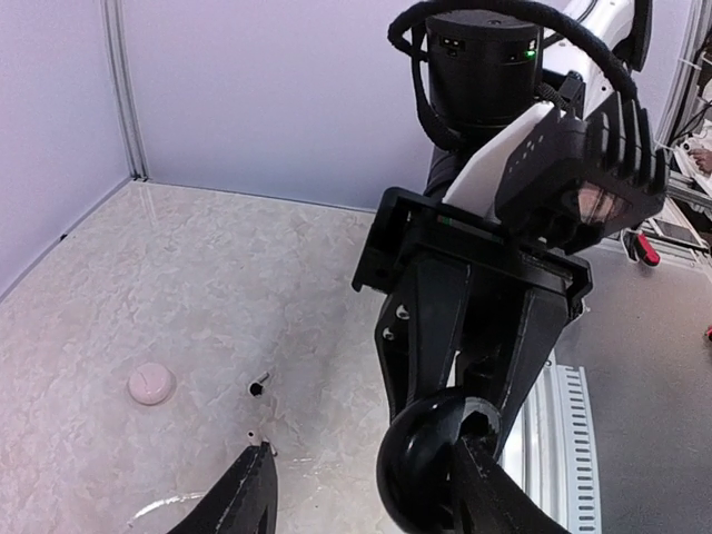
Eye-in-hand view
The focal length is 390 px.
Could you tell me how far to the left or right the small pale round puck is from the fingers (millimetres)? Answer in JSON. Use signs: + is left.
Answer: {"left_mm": 215}
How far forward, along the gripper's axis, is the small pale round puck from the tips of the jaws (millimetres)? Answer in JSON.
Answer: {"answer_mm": 210}
